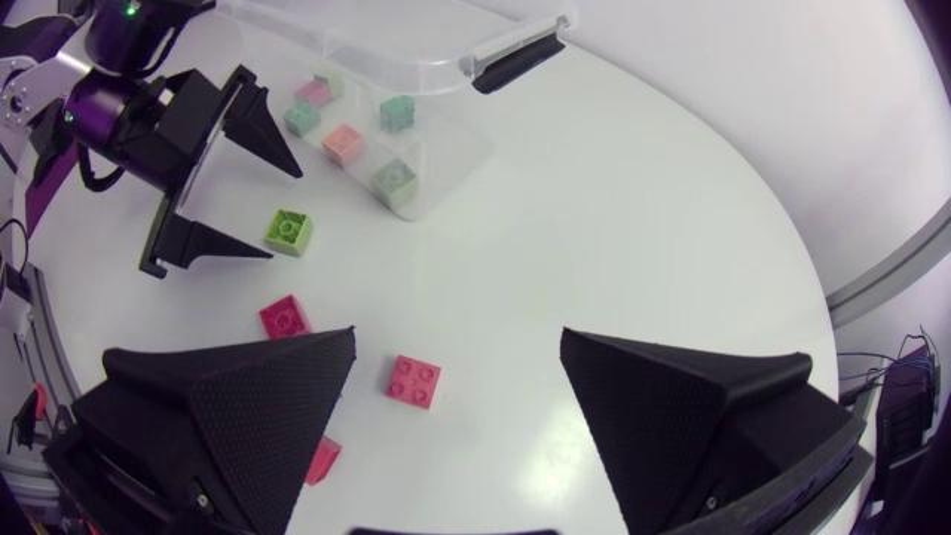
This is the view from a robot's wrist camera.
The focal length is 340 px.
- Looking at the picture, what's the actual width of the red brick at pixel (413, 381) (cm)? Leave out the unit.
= 3.2
